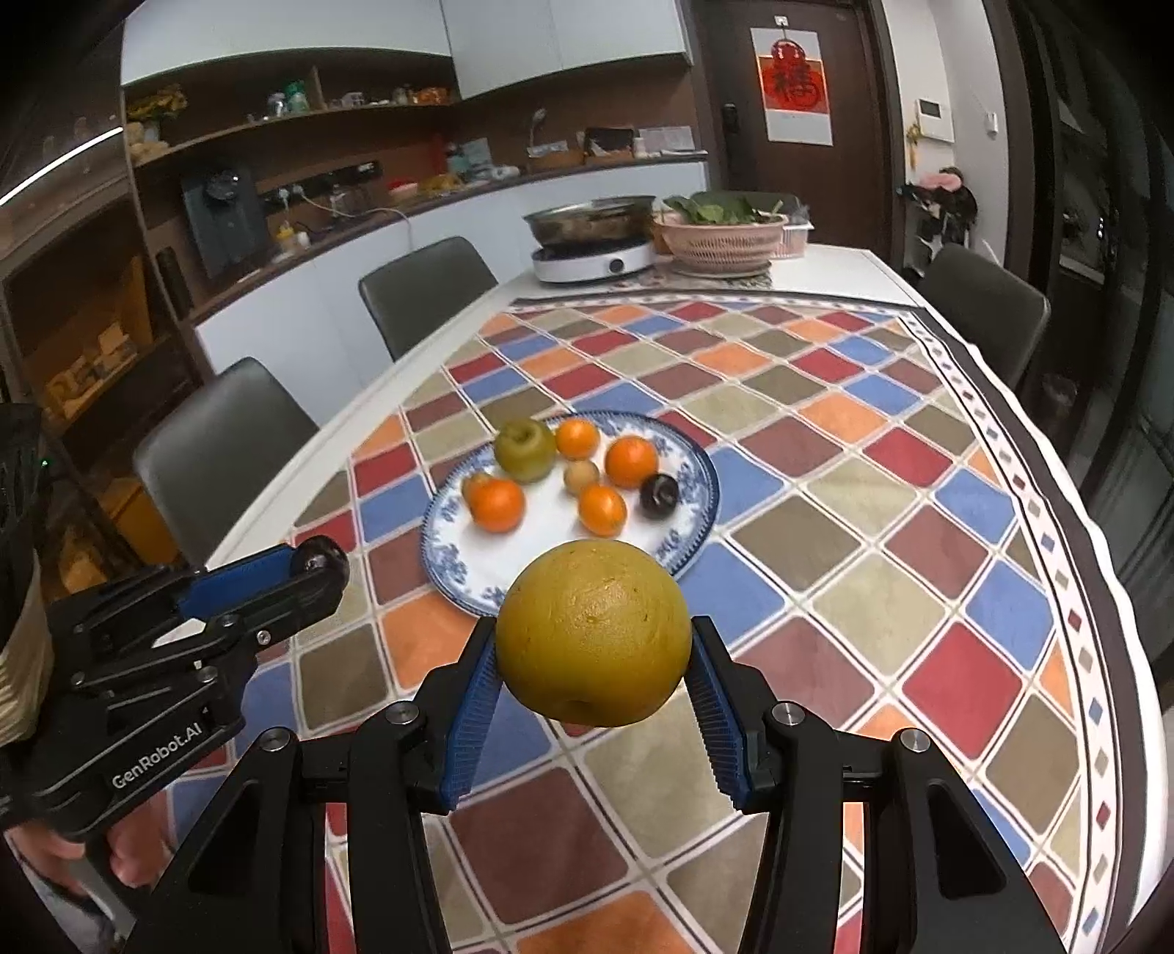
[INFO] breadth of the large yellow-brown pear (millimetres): 48
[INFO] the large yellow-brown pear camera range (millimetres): 96
